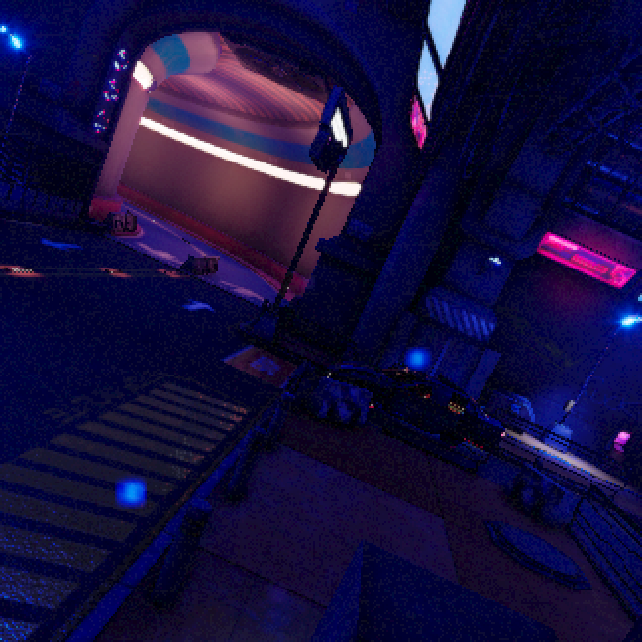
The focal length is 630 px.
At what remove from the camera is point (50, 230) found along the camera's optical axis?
1031 inches

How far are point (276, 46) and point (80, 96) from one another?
941cm

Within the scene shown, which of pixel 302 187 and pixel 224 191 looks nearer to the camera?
pixel 302 187

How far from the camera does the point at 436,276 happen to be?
2703 cm

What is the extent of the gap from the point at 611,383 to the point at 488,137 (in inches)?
451

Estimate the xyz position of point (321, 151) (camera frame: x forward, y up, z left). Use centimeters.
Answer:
(1738, 425, 2)

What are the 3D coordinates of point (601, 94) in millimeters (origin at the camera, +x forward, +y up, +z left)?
(17728, 5645, -7167)

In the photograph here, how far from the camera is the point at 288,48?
104 ft

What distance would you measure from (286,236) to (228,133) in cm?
1496

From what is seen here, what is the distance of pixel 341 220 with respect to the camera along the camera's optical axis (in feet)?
147

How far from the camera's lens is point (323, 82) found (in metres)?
33.0

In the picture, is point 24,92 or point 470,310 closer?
point 470,310

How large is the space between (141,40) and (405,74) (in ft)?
44.6

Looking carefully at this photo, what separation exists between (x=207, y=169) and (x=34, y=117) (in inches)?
1512

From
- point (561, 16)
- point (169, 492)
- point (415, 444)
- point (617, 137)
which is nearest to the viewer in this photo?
point (169, 492)

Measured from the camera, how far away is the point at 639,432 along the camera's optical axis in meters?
27.6

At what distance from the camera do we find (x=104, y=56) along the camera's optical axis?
30.2m

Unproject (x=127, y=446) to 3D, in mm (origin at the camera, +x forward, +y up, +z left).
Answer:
(9134, -1899, 2880)

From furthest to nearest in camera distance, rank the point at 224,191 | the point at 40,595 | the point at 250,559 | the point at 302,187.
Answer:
the point at 224,191 → the point at 302,187 → the point at 250,559 → the point at 40,595

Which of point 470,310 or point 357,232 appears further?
point 357,232

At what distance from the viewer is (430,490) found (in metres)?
13.0

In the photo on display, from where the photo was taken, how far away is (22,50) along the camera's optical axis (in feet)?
85.5

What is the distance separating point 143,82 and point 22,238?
20324 millimetres
